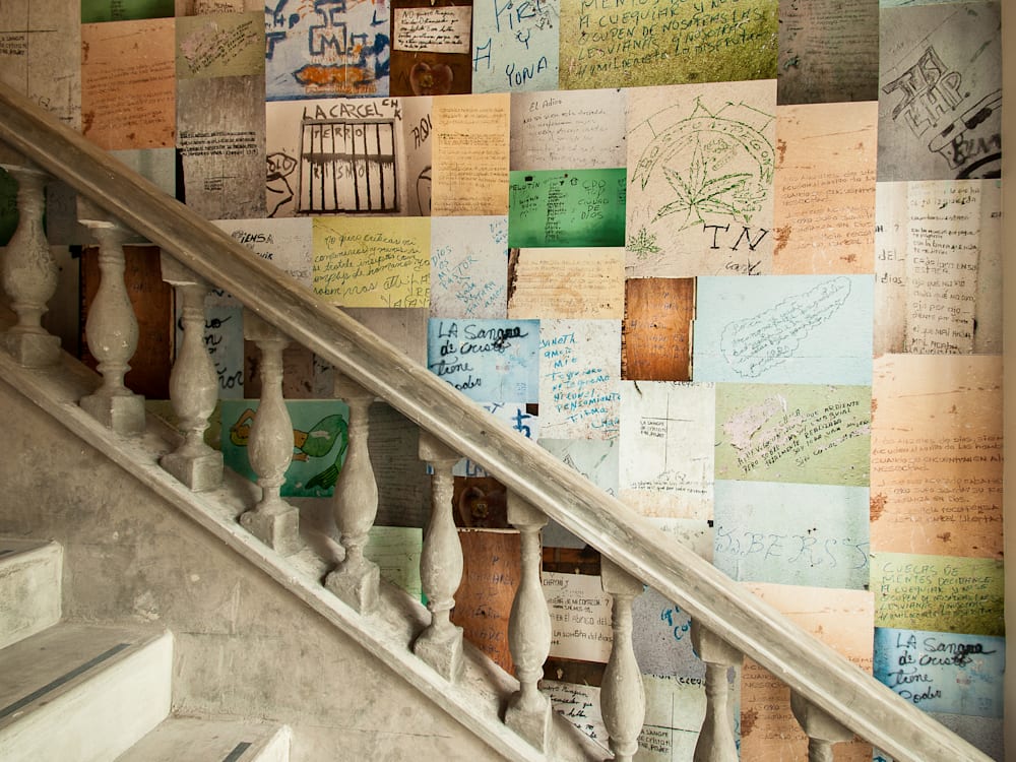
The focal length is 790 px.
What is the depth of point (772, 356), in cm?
190.4
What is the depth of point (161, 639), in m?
1.726
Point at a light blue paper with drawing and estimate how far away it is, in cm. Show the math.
Position in the image: (783, 328)
Edges: (694, 330), (871, 328)
Span in the image = √((871 - 694)² + (330 - 328)²) = 177 px
Physical span ≈ 42.4 cm
Depth = focal length · physical span / span in the image = 790 · 42.4 / 177 = 189.2 cm
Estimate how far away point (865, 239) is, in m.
1.867
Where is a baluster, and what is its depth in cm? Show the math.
Position in the image: (529, 630)
Edges: (525, 500), (537, 748)
Span in the image = √((537 - 525)² + (748 - 500)²) = 248 px
Physical span ≈ 52.6 cm
Depth = focal length · physical span / span in the image = 790 · 52.6 / 248 = 167.6 cm
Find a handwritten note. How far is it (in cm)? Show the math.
Position in the image: (938, 454)
Edges: (936, 357), (940, 554)
Span in the image = √((940 - 936)² + (554 - 357)²) = 197 px
Physical span ≈ 46.2 cm
Depth = focal length · physical span / span in the image = 790 · 46.2 / 197 = 185.3 cm
